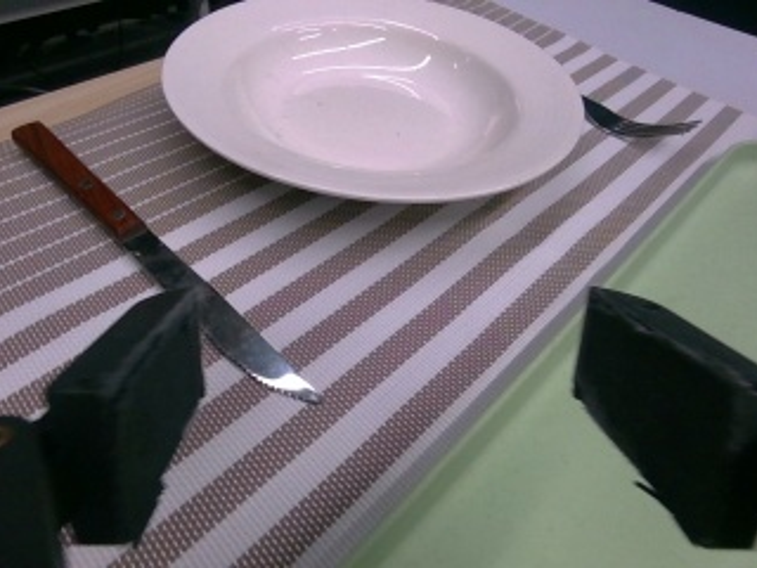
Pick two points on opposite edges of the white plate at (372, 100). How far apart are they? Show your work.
Actual size ≈ 19.9 cm
Edge pixels: (169, 101), (578, 101)
Size in pixels = 578 - 169 = 409 px
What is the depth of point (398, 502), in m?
0.149
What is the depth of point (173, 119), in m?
0.279
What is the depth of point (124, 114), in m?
0.280
